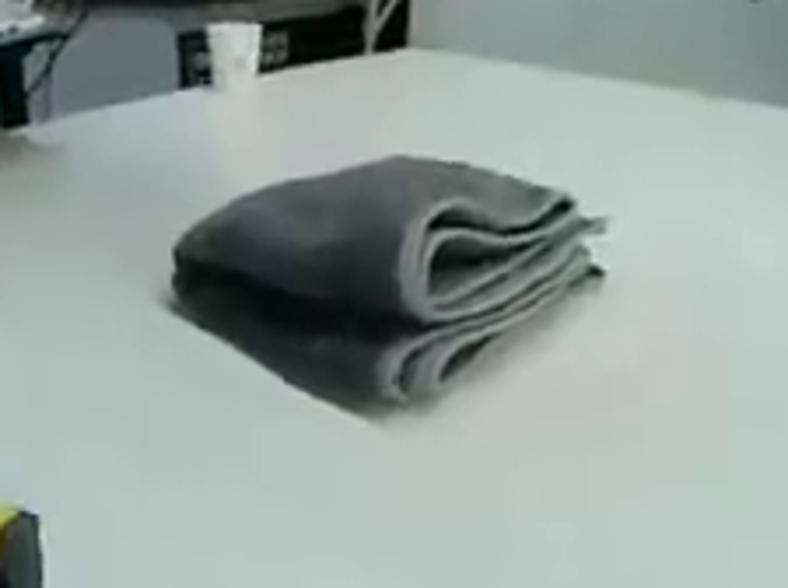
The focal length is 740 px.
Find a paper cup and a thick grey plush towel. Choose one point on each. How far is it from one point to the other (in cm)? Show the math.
Paper cup: at (236, 40), depth ≈ 89.7 cm
Thick grey plush towel: at (369, 281), depth ≈ 31.6 cm
Difference across the image ≈ 32.2 cm
Depth difference = 89.7 - 31.6 = 58.1 cm
Straight-line distance = sqrt(difference across the image^2 + depth difference^2) = sqrt(32.2^2 + 58.1^2) = 66.4 cm
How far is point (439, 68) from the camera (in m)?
1.142
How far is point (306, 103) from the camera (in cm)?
87.3
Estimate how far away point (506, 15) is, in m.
2.910
